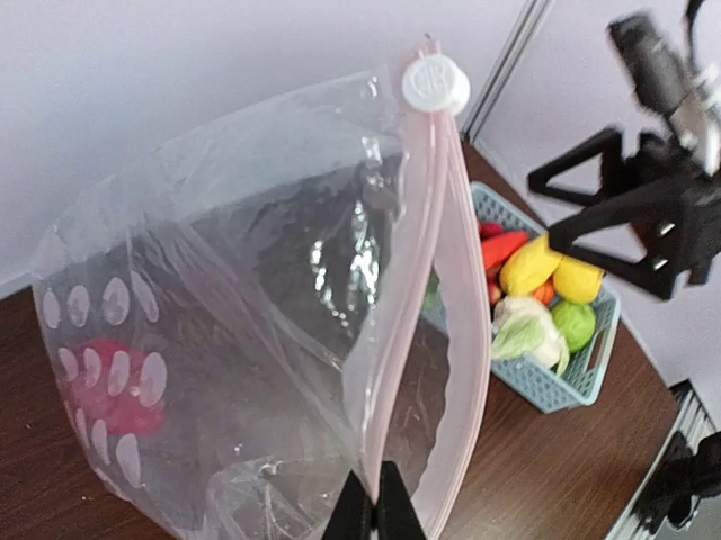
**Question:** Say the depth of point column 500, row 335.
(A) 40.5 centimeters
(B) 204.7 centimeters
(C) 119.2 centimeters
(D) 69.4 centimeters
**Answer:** A

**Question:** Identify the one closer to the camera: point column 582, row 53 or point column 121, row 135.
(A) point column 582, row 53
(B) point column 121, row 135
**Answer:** B

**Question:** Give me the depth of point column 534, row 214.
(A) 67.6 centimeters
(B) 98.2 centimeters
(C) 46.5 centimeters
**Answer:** A

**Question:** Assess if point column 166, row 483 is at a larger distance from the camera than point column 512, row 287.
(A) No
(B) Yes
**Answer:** A

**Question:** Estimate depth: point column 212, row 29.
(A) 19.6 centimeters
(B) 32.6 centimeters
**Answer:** B

